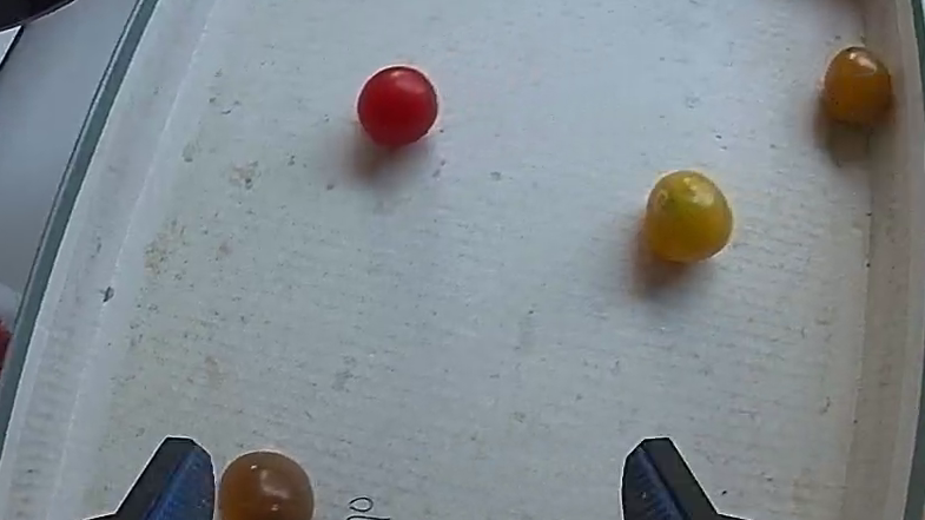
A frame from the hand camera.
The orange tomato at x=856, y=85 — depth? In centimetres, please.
17.1 centimetres

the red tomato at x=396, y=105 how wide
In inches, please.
0.8 inches

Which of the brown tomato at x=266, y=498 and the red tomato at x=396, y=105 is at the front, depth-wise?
the brown tomato

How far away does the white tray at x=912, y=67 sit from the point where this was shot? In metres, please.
0.160 metres

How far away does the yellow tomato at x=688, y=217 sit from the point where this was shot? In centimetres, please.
16.0 centimetres

